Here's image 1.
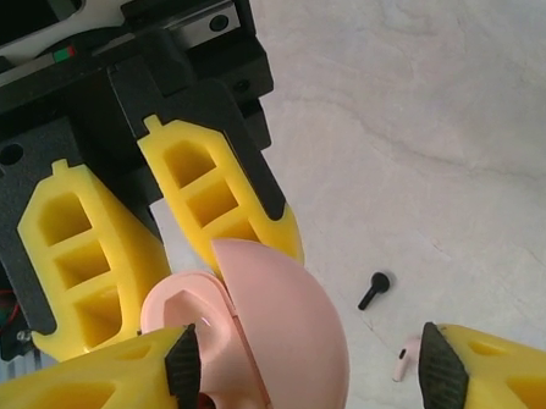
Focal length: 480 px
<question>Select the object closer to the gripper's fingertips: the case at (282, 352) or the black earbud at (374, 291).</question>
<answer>The case</answer>
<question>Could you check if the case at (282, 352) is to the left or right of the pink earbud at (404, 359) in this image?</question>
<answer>Left</answer>
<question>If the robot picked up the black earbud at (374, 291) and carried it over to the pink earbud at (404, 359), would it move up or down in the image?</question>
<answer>Down</answer>
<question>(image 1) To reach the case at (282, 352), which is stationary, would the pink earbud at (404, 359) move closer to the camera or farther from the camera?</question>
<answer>Closer</answer>
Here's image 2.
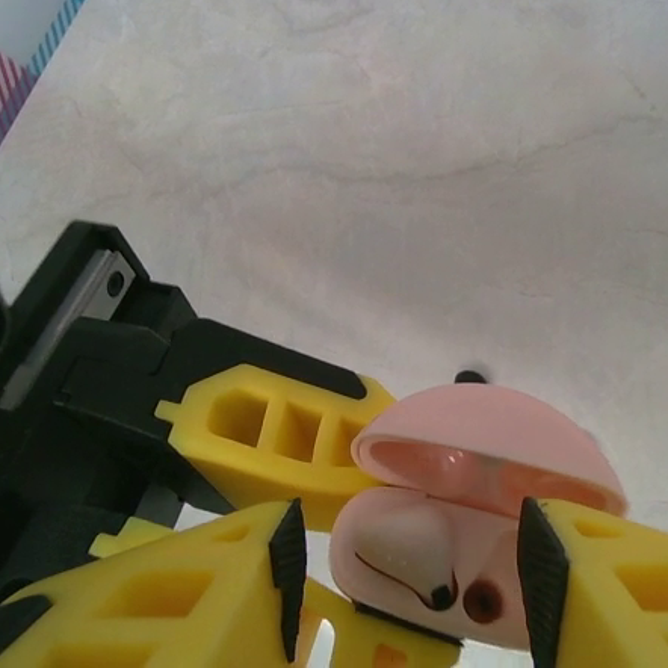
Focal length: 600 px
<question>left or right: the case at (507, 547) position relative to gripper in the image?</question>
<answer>Right</answer>
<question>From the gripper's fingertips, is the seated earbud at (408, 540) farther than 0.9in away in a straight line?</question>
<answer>Nope</answer>
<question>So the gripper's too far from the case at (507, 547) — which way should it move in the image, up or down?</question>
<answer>Down</answer>
